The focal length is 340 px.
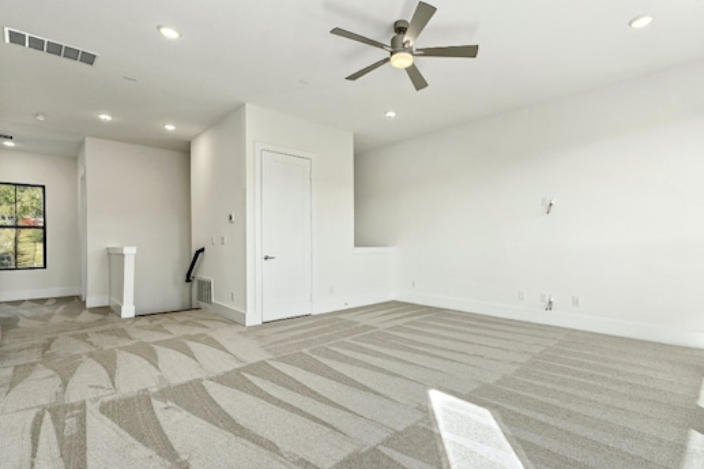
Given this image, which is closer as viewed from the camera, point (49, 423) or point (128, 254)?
point (49, 423)

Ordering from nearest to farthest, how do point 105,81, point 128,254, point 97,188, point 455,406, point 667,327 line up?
point 455,406 → point 667,327 → point 105,81 → point 128,254 → point 97,188

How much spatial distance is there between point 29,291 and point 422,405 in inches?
343

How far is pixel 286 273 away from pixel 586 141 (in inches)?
177

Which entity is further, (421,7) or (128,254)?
(128,254)

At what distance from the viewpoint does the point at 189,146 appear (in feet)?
23.2

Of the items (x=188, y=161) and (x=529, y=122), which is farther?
(x=188, y=161)

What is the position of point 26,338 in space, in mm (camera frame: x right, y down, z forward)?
(-3746, 1229, 4305)

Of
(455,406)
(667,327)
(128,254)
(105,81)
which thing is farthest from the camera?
(128,254)

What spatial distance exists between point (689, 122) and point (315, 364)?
467 cm

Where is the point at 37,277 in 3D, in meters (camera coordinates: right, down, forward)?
(-6.38, 0.91, 7.63)

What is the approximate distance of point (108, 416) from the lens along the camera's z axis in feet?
7.63

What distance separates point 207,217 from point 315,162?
2074 mm

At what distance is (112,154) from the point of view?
271 inches

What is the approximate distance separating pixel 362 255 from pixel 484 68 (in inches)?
141

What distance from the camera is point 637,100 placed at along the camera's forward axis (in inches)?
149

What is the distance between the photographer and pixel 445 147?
5876 mm

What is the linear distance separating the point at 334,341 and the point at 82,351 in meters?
2.57

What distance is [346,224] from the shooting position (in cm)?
602

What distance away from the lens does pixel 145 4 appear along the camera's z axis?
298 centimetres

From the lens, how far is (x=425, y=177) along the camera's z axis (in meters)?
6.22

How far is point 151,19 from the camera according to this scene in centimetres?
316

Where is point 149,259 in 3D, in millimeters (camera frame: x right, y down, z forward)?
(-3982, 528, 7215)
